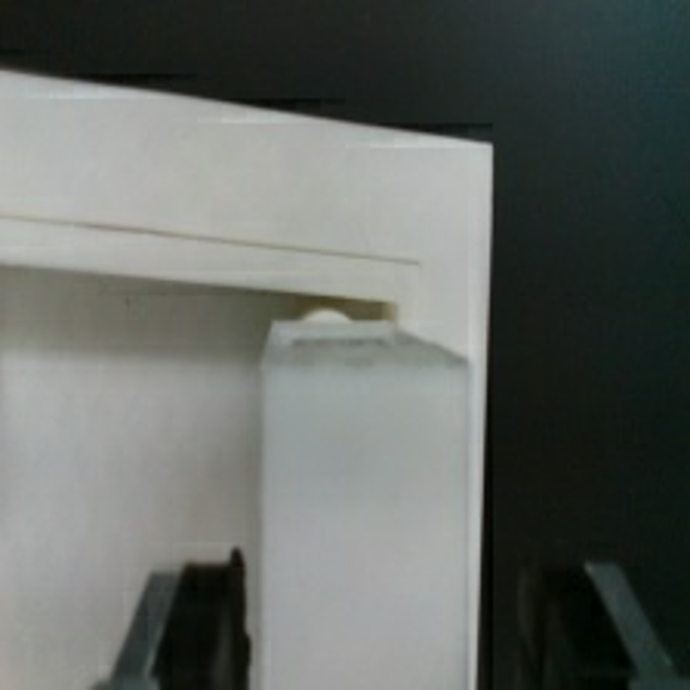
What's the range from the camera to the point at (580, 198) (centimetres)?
Approximately 16.9 centimeters.
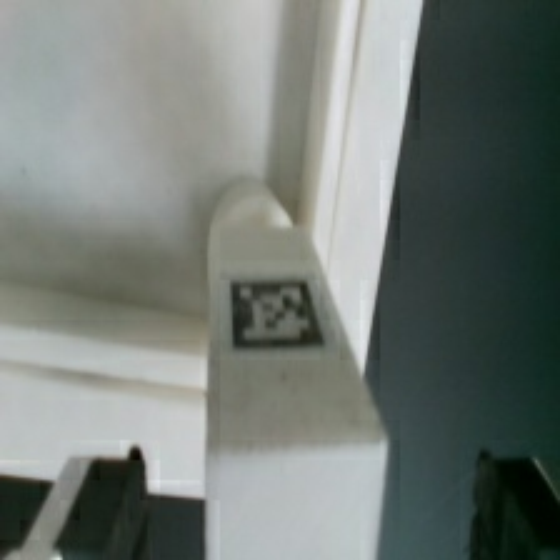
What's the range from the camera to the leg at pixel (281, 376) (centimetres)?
Approximately 7.6 centimeters.
